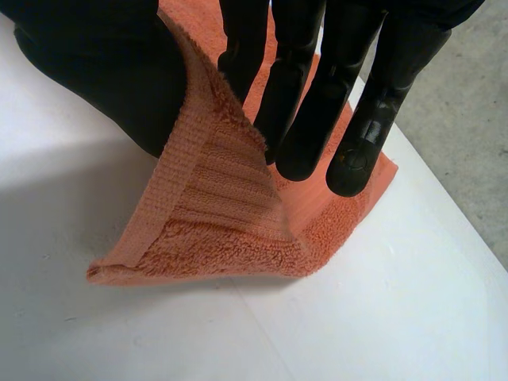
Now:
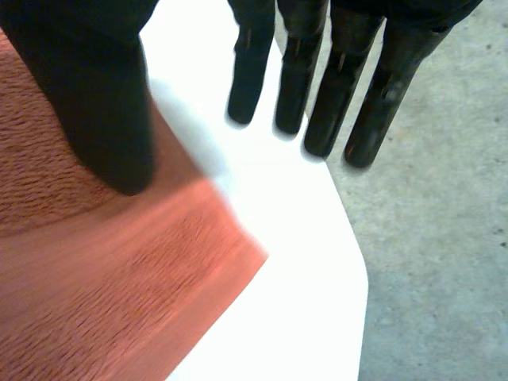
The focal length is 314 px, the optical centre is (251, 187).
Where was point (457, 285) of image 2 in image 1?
out of view
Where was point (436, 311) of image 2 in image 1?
out of view
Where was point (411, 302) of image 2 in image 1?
out of view
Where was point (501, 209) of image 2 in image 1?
out of view
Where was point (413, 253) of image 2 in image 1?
out of view
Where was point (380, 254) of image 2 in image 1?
out of view
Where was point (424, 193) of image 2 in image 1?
out of view
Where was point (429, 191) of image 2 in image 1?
out of view
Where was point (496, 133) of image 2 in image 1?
out of view
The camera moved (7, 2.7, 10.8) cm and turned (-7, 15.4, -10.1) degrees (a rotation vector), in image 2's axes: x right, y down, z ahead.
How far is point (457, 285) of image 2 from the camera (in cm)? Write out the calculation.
Same point in image 1: out of view, so can't triangulate
Depth by eye: about 52.7 cm
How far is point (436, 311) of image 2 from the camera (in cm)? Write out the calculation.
Same point in image 1: out of view, so can't triangulate
Depth by eye: about 55.4 cm
